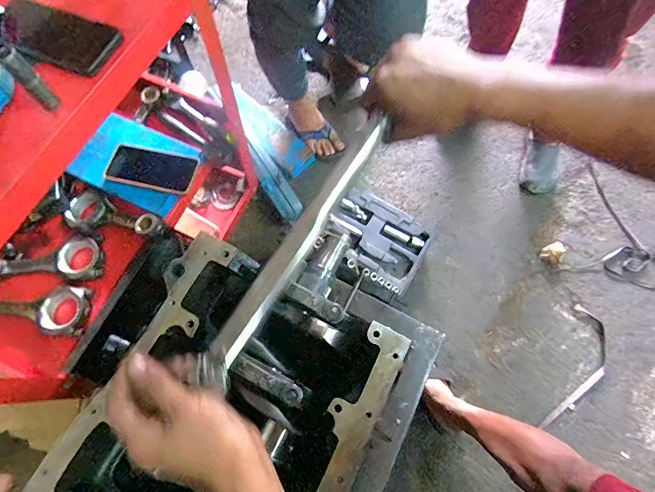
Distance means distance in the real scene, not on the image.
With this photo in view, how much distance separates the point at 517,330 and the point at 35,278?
1.18m

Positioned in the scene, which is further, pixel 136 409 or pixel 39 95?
pixel 39 95

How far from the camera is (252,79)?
1.35 metres

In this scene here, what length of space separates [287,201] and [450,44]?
1.05 meters

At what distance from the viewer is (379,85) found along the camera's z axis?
0.35 m

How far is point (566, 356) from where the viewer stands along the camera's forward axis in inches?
42.49

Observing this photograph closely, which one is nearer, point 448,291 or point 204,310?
point 204,310

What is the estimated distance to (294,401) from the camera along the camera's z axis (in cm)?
40.8

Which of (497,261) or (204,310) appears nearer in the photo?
(204,310)

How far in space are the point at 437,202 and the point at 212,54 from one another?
2.636ft

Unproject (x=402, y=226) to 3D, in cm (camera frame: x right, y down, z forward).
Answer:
(22.4, -5.7, 113.0)

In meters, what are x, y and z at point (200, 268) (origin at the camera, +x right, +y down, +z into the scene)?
(-0.151, 0.027, 0.448)

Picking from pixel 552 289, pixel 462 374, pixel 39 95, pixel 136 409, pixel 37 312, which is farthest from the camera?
pixel 552 289

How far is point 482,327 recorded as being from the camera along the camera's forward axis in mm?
1091

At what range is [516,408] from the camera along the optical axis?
1.01 metres

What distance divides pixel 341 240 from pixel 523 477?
0.54 m

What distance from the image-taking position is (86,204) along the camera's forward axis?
2.398 feet

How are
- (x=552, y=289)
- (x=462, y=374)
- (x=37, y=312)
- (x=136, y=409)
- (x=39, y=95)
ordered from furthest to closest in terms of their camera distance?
(x=552, y=289), (x=462, y=374), (x=37, y=312), (x=39, y=95), (x=136, y=409)

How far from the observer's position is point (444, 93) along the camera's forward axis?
1.068ft

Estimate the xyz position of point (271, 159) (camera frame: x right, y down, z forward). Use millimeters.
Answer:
(-172, -264, 1151)

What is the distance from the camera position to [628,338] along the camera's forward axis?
3.653 ft

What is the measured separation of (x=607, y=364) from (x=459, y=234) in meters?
0.55

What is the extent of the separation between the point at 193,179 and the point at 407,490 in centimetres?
93.0
